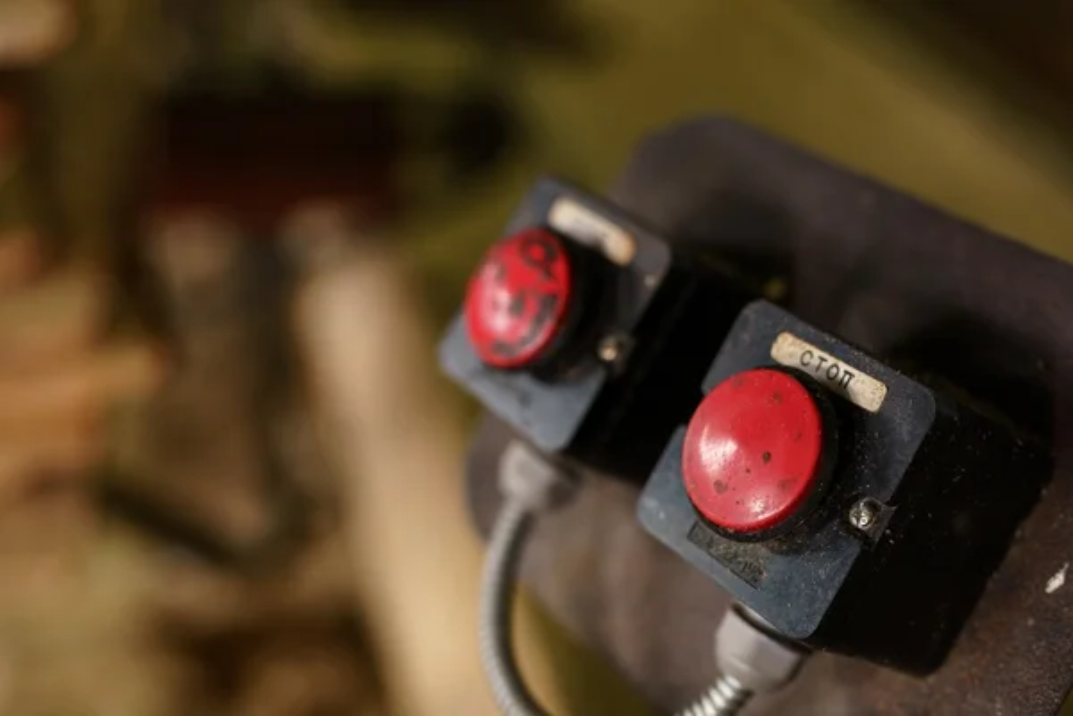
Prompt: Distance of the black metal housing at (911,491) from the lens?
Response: roughly 39.5 centimetres

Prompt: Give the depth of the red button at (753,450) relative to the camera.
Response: roughly 40.3 centimetres

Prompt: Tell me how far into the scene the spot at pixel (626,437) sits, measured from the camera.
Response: roughly 46.8 centimetres

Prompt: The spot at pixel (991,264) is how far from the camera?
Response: roughly 44.5 centimetres

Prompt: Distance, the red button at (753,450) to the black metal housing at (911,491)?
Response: roughly 3.8 centimetres

